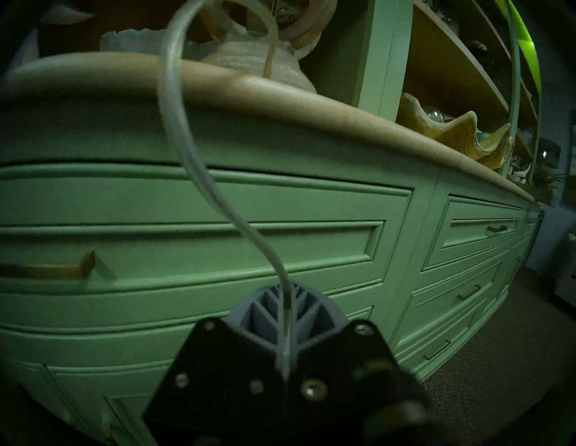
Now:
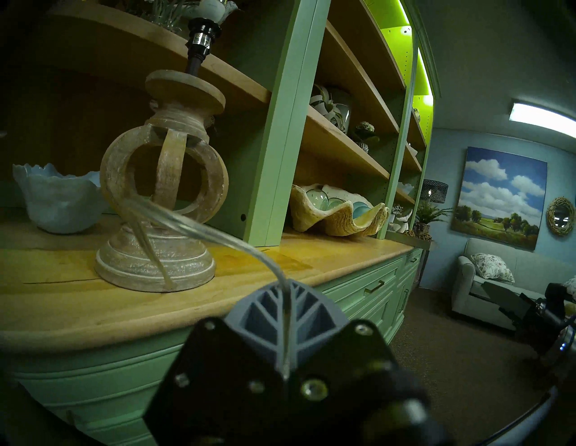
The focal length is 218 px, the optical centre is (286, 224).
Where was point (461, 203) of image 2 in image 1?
[572, 172]
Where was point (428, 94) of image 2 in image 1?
[529, 40]
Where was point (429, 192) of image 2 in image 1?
[544, 153]
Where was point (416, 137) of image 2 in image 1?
[528, 80]
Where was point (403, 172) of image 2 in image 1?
[520, 116]
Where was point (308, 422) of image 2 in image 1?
on the gripper
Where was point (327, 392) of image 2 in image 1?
on the gripper
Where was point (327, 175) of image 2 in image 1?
[437, 104]
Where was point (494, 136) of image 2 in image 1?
out of view
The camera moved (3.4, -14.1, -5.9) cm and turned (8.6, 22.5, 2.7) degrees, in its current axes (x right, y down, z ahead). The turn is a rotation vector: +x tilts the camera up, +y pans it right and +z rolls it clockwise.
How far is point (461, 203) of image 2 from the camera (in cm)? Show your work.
Same point in image 1: (572, 172)
Lens distortion: too large to triangulate
Estimated depth ≈ 277.8 cm
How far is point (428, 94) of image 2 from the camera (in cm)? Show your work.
Same point in image 1: (529, 40)
Lens distortion: too large to triangulate
Estimated depth ≈ 176.7 cm
